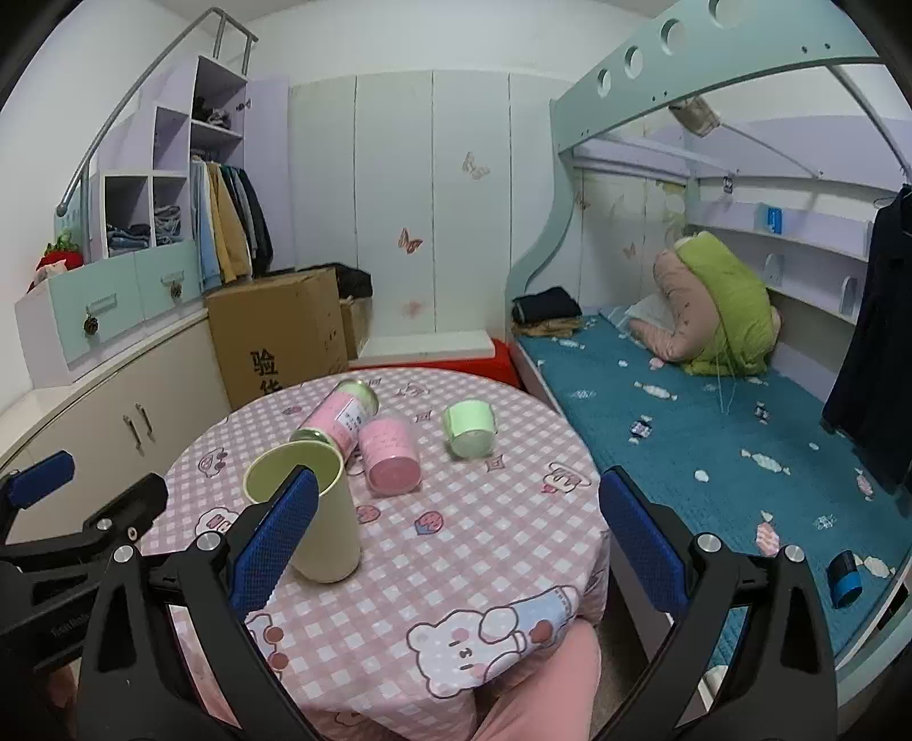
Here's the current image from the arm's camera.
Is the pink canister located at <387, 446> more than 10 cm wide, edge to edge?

no

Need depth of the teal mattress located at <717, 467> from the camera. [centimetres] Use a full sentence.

The teal mattress located at <717, 467> is at a depth of 69.5 cm.

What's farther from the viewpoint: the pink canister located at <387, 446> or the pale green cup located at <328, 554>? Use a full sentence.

Checking the pink canister located at <387, 446> against the pale green cup located at <328, 554>, the farther from the camera turns out to be the pink canister.

